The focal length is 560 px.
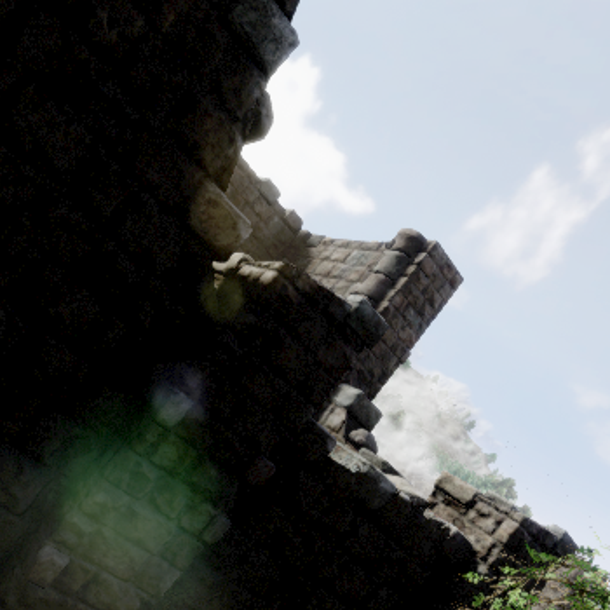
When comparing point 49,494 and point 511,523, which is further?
point 511,523

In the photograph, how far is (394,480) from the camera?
7272 mm

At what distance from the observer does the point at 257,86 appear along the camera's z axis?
193 inches

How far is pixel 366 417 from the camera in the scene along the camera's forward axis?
11289 mm

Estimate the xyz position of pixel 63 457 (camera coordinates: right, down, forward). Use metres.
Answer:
(-2.10, 1.34, 4.53)

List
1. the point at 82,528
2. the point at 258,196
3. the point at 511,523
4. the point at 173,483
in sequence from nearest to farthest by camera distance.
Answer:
the point at 82,528 < the point at 173,483 < the point at 511,523 < the point at 258,196

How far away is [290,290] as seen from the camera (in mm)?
5024

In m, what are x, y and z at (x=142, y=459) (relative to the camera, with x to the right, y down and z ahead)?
(-1.38, 1.32, 4.53)

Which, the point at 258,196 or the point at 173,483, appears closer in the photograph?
the point at 173,483

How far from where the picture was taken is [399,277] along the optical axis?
1239 cm

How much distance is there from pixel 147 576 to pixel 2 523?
1374 mm

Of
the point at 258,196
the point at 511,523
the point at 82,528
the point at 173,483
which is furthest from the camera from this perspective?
the point at 258,196

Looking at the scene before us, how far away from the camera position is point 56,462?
451 centimetres

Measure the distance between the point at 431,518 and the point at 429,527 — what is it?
0.40 feet

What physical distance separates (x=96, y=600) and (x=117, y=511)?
2.83ft

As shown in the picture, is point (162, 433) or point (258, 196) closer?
point (162, 433)

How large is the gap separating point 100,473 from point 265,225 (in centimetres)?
1198

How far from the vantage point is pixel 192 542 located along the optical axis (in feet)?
16.3

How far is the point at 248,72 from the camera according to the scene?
4.84 meters

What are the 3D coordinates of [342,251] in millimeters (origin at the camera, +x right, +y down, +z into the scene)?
(902, -1334, 14890)

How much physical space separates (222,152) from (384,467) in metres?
6.61

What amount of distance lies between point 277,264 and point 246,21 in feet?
6.54

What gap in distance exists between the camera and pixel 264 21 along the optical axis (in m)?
4.79
